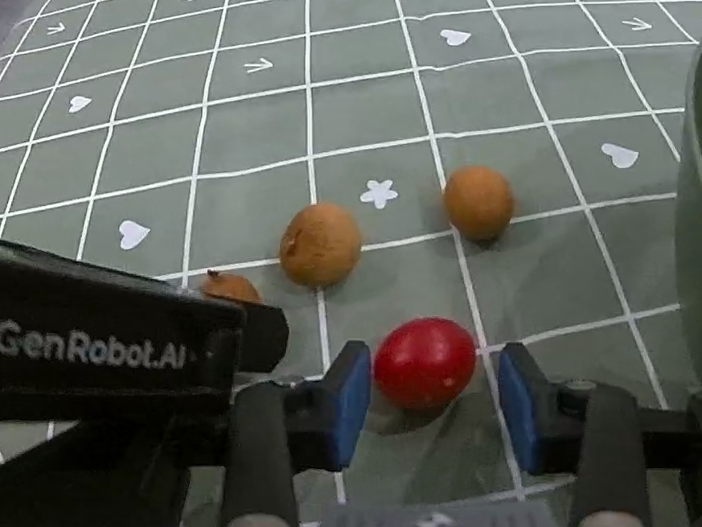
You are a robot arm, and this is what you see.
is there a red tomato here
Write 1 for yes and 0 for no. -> 1
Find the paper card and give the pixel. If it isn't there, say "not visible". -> not visible
